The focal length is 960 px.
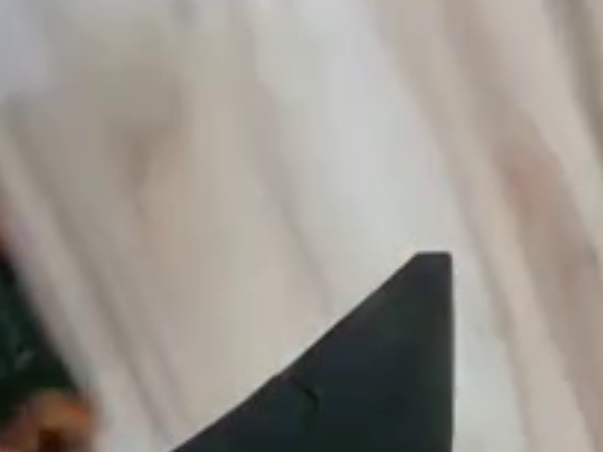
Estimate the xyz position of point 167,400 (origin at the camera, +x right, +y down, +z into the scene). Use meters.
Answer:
(-0.044, 0.059, 0.351)

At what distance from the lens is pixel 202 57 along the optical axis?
13.10 inches

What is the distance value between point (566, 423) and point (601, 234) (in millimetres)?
80

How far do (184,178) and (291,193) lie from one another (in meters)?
0.038

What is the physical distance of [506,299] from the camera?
38.1 centimetres

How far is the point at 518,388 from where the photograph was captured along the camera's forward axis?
1.275 feet

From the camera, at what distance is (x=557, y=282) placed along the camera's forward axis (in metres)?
0.386

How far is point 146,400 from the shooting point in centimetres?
34.9

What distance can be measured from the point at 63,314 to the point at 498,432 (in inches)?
6.82

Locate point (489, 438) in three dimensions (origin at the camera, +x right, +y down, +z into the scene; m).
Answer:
(0.076, 0.085, 0.389)

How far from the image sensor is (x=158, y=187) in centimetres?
33.7

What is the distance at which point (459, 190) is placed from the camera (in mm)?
367

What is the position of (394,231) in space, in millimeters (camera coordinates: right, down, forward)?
(36, 2, 363)

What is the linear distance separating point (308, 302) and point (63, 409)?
4.17 inches

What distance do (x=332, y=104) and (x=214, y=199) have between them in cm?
5.3

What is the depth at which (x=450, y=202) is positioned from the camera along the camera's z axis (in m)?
0.367

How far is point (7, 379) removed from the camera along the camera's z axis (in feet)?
0.899
